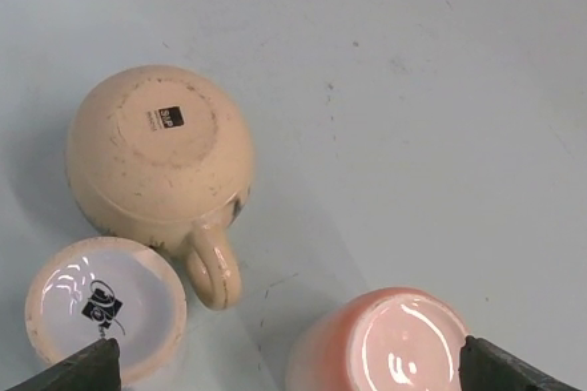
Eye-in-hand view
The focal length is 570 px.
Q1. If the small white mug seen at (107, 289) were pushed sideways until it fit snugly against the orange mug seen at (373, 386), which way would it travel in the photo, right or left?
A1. Right

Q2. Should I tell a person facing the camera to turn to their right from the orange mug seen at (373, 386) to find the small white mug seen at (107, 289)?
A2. Yes

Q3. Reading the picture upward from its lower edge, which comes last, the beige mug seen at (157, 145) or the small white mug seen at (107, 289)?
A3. The beige mug

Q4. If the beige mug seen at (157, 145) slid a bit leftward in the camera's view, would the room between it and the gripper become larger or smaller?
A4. Larger

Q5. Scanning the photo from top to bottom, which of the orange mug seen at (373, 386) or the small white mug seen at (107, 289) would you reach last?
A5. The orange mug

